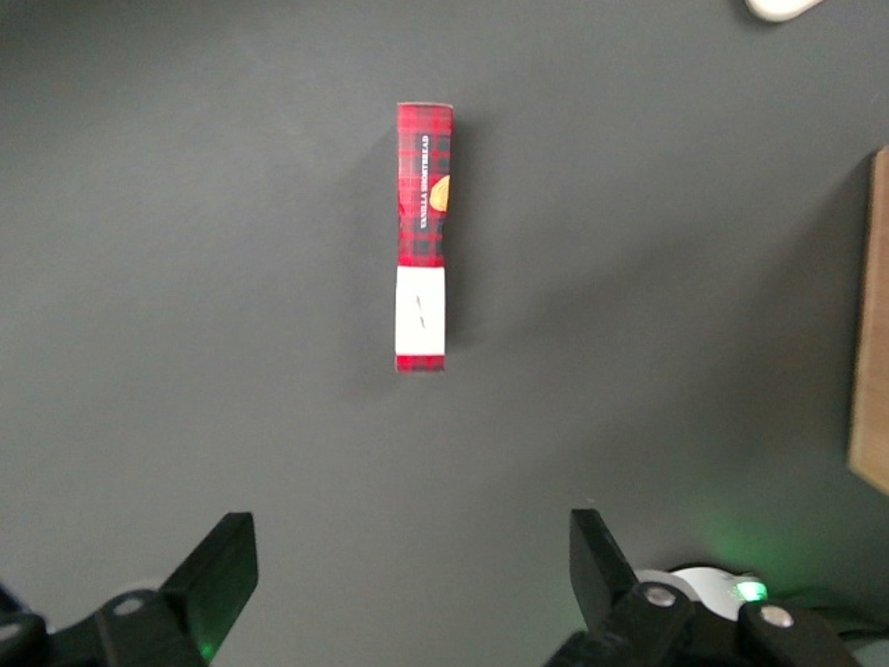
What's the spacing between the jaw tips and the cookie box at <421, 235>, in mm? A rough figure will do. -> 286
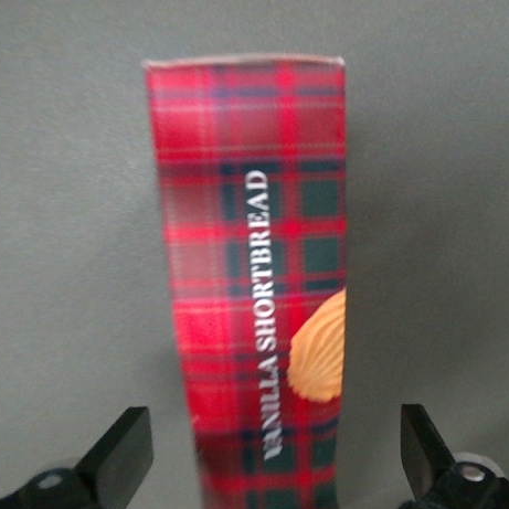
What's the spacing between the jaw tips and the box at <252, 287>, in mm? A rough figure will do. -> 86
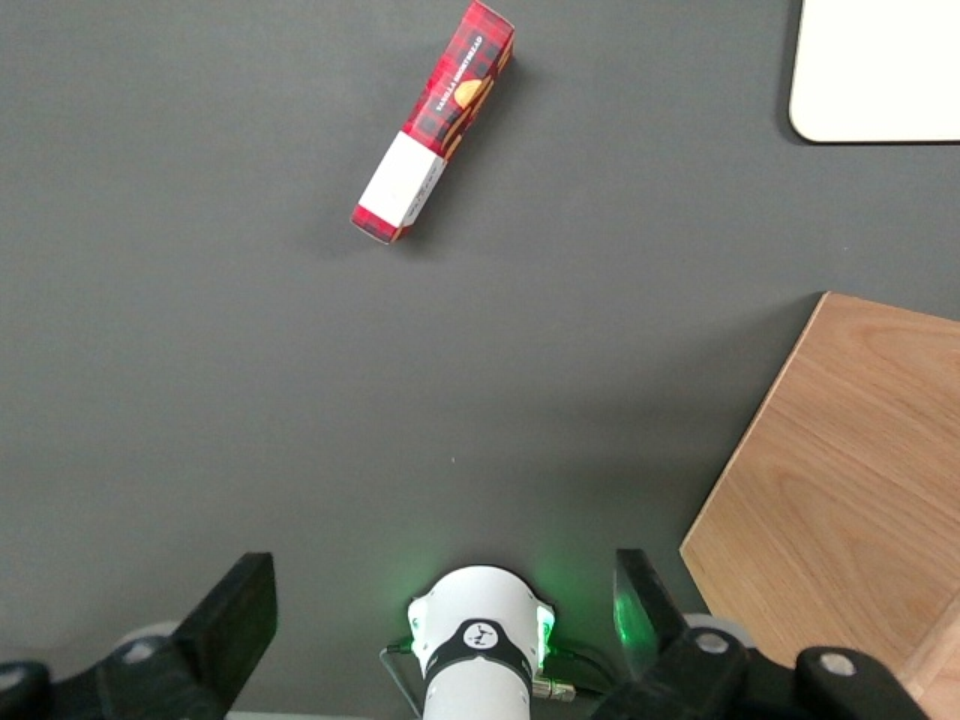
What's the spacing between the jaw tips and the cookie box at <437, 122>, in mm? A rough figure will do. -> 422
